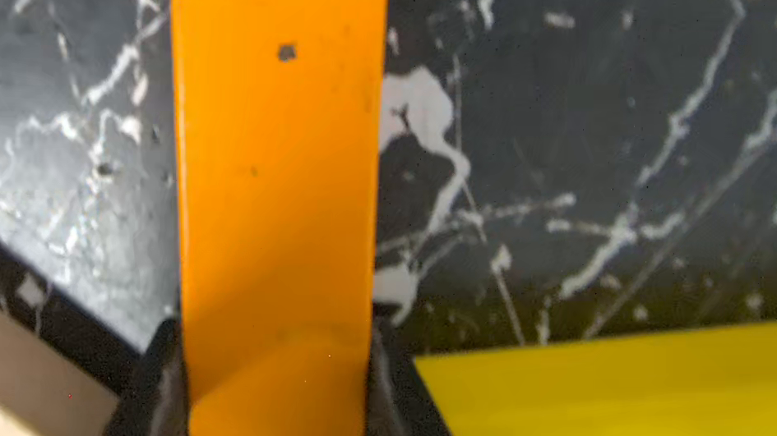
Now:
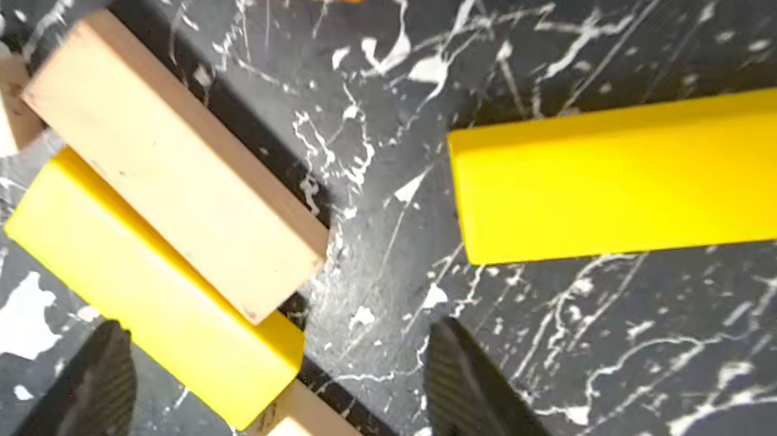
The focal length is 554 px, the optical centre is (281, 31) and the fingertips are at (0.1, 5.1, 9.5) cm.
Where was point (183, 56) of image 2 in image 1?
out of view
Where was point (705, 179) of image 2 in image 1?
out of view
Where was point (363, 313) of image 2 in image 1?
out of view
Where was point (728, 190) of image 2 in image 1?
out of view
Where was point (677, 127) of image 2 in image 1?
[753, 394]
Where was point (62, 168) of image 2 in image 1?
out of view
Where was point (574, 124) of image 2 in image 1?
[600, 368]
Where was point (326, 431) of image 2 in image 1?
out of view
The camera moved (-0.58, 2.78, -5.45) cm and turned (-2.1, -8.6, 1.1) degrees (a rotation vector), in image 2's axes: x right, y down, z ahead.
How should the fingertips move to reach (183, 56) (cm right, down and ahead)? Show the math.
Match in image 1: out of view, so can't triangulate
Estimated depth ≈ 15.8 cm
Right of the camera = (x - centre x) · depth / focal length = (183 - 281) · 15.8 / 554 = -2.8 cm
Down from the camera = (y - centre y) · depth / focal length = (56 - 31) · 15.8 / 554 = 0.7 cm
From the fingertips = (right, down, depth) - fingertips = (-2.8, 0.7, 15.8) - (0.1, 5.1, 9.5) = (-2.9, -4.4, 6.3) cm
Would closing now pinch that exact spot? no
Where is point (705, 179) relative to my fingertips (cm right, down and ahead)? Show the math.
Match in image 1: out of view, so can't triangulate
Estimated depth ≈ 12.9 cm
Right of the camera ≈ 9.9 cm
Down from the camera ≈ 3.2 cm
From the fingertips = (right, down, depth) - fingertips = (9.9, 3.2, 12.9) - (0.1, 5.1, 9.5) = (9.8, -1.9, 3.4) cm
Would closing now pinch that exact spot? no
